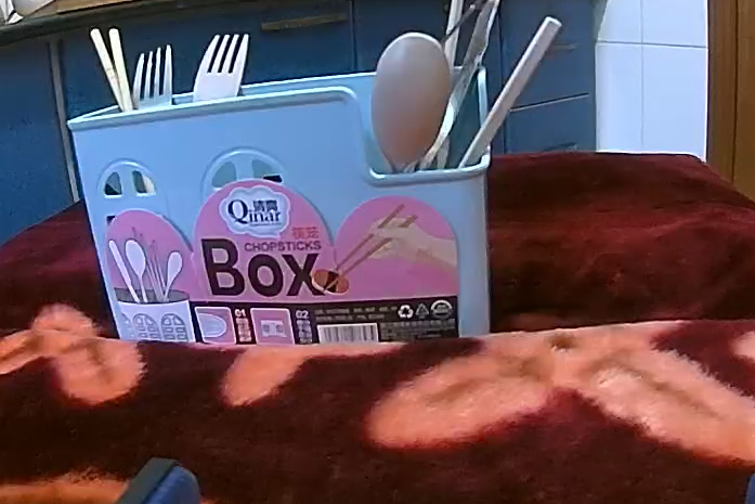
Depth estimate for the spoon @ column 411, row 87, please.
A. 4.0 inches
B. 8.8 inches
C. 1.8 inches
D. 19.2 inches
B
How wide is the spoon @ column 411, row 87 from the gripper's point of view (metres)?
0.027 metres
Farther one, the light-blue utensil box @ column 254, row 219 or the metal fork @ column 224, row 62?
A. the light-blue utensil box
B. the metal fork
B
